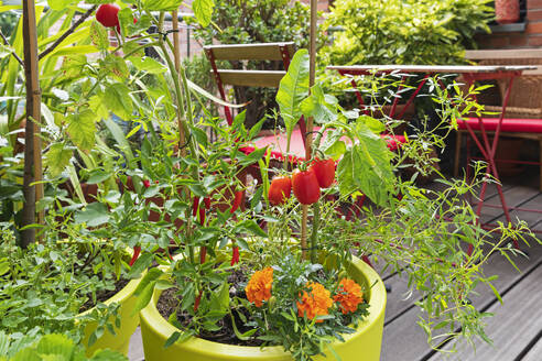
the depth at the garden table top? Reply in plain English.
8.7 feet from the camera.

the depth at pixel x=292, y=108? Reply in plain English.
5.4 feet from the camera.

the depth at pixel x=2, y=189? Reply in plain English.
6.4 feet from the camera.

the depth at pixel x=221, y=8? Reply in plain English.
13.0 feet from the camera.

